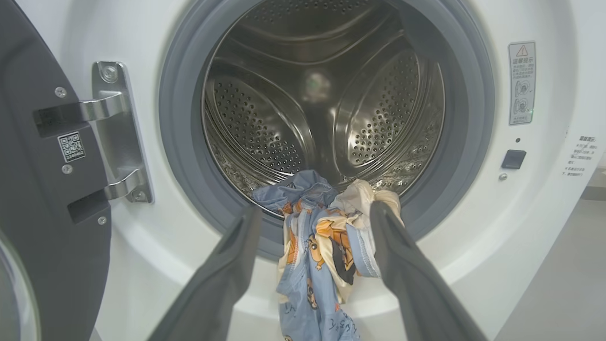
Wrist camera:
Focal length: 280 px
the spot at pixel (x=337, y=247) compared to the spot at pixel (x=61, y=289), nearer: spot at pixel (x=61, y=289)
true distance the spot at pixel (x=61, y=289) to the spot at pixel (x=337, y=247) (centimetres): 25.1
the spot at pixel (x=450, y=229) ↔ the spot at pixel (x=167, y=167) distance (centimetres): 32.9
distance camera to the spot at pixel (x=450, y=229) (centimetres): 33.0
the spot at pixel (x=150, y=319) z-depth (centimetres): 36.1
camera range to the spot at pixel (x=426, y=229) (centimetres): 32.7
